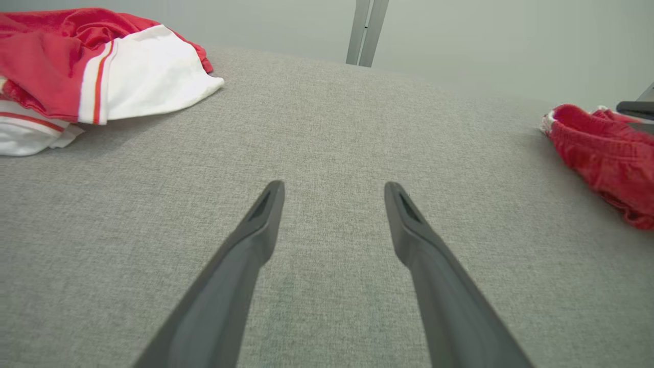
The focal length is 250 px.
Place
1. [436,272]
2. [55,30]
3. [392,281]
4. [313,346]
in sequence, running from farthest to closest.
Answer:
[55,30] → [392,281] → [313,346] → [436,272]

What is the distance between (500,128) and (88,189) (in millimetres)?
401

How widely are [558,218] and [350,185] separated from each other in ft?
0.587

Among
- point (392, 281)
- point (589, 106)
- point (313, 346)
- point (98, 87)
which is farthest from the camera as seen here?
point (589, 106)

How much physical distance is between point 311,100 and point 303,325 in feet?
0.710

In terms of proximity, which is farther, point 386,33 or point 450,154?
point 386,33

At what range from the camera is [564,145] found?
0.245 metres

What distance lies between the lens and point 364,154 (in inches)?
8.79

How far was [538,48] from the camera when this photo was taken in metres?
0.686

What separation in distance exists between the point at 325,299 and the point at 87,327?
0.122 metres

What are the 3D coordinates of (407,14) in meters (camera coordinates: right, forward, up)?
(0.209, 0.633, 0.416)

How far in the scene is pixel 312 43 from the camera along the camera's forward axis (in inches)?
26.81

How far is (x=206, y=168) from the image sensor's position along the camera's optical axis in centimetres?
18.9

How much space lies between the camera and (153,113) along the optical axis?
8.20 inches

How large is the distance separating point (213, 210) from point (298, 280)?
0.241ft

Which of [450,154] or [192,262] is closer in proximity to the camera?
[192,262]

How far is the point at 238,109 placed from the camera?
0.245 m

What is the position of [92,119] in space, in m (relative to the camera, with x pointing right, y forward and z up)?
(-0.165, 0.170, 0.040)

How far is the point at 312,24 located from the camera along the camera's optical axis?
64.8 cm

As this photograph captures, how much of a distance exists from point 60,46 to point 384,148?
0.302 meters

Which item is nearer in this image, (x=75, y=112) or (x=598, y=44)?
(x=75, y=112)

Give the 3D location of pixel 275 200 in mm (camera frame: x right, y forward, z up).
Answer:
(-19, 94, -9)

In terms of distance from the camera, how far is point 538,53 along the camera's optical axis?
69.6 cm
